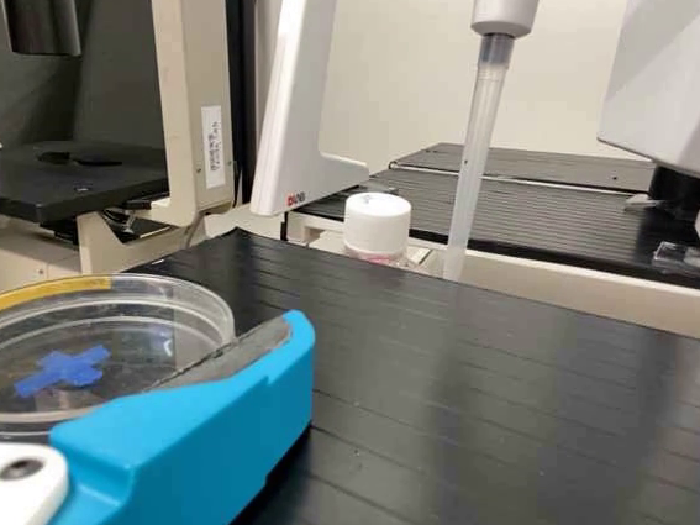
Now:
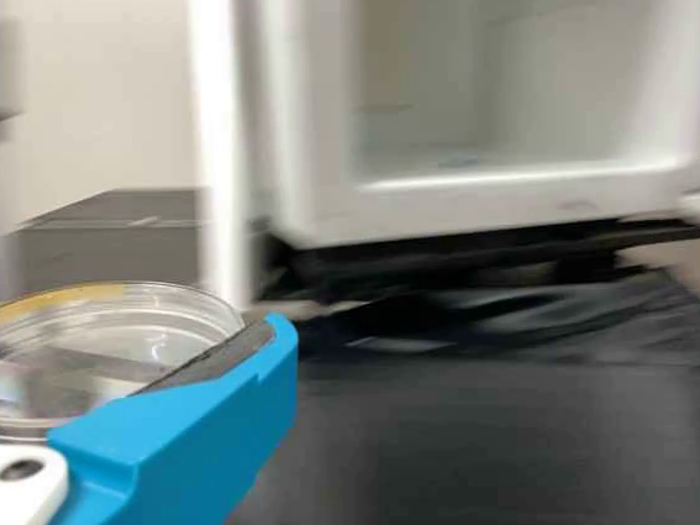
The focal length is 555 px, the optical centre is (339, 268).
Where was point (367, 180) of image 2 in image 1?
out of view
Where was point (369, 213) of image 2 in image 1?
out of view
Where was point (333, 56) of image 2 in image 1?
out of view
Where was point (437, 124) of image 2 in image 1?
out of view
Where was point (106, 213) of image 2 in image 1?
[458, 164]
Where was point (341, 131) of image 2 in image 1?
out of view
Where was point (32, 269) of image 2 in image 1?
[429, 207]
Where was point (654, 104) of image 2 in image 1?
out of view
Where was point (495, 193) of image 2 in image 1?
out of view
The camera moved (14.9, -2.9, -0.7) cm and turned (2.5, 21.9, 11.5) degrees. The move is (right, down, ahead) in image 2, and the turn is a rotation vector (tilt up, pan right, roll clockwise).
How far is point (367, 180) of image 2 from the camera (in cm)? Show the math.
In image 1: out of view, so can't triangulate
Depth by eye ≈ 32.2 cm
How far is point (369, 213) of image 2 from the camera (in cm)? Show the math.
In image 1: out of view, so can't triangulate
Depth by eye ≈ 32.8 cm
